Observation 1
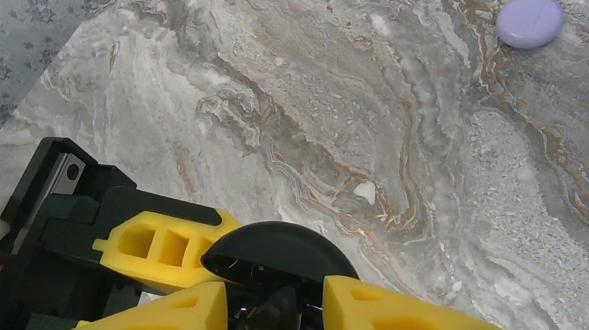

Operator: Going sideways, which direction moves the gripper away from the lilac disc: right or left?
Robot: left
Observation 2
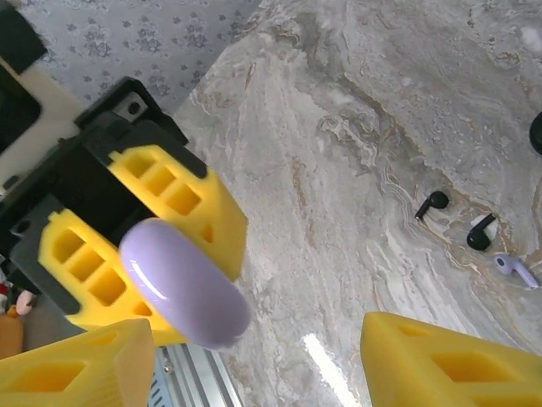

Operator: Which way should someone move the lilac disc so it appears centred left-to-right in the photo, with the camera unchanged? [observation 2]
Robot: right
